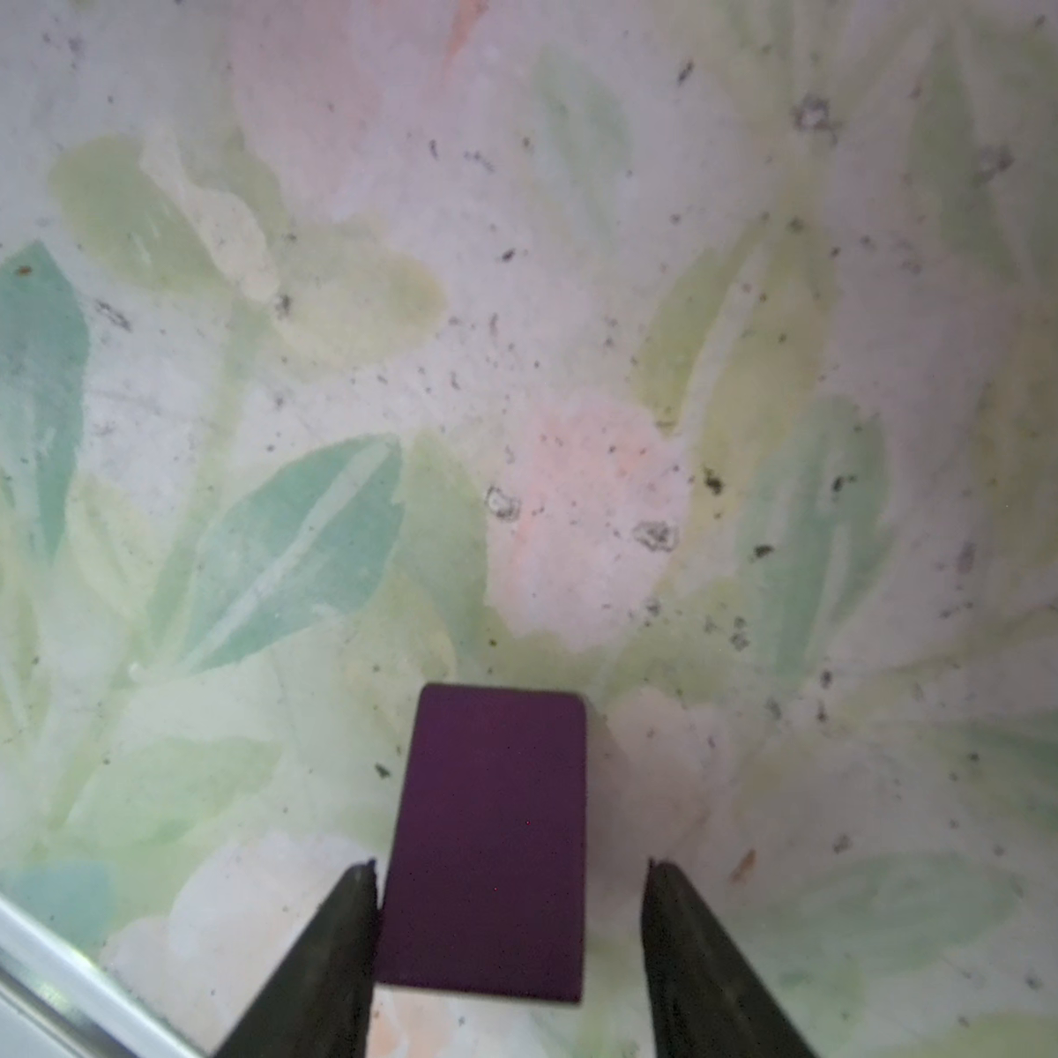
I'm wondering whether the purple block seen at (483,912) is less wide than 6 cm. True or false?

true

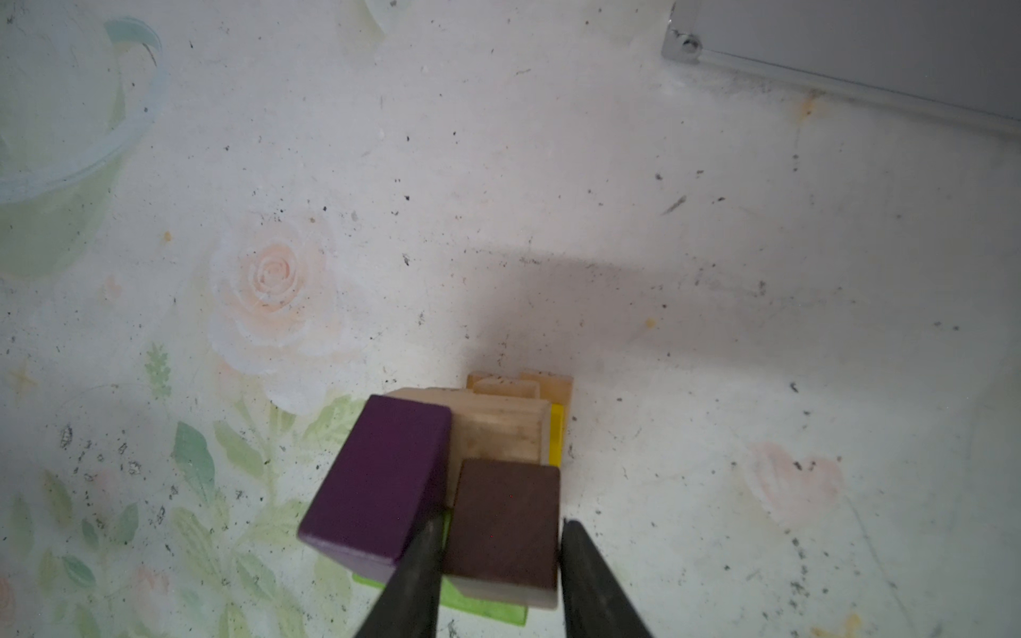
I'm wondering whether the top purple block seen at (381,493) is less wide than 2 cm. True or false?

false

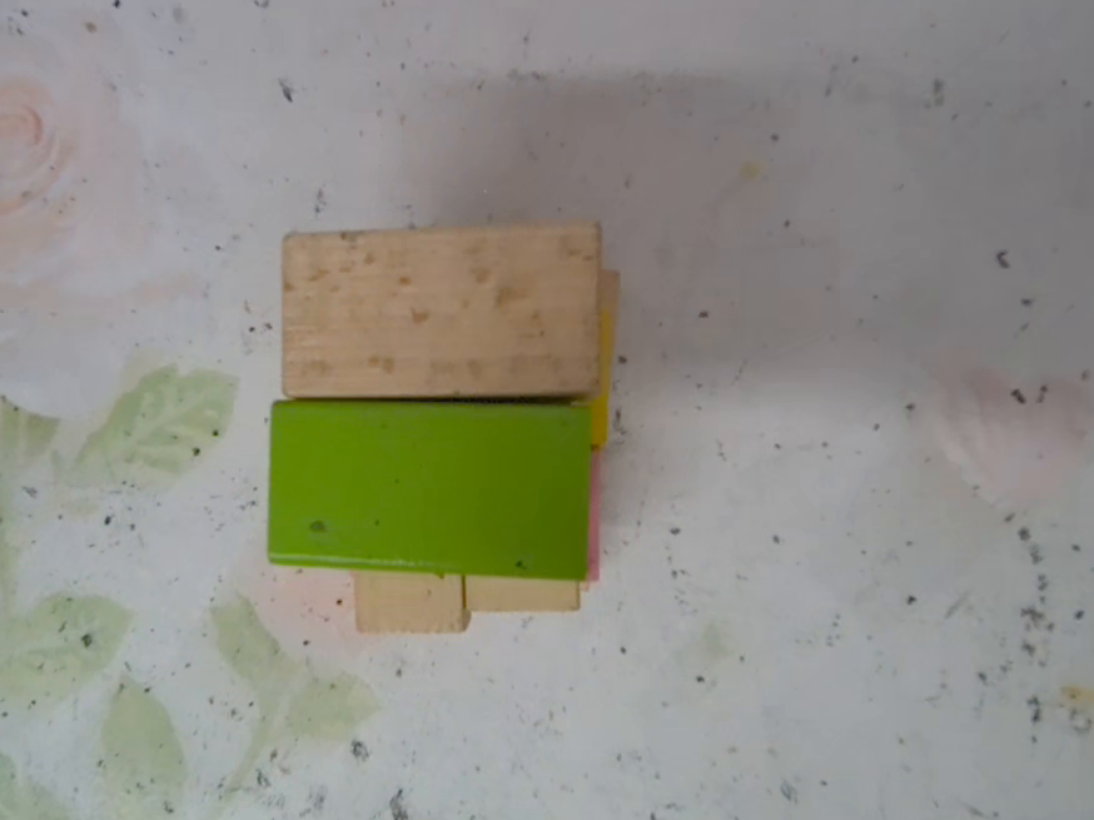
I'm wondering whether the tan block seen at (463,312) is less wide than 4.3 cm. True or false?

true

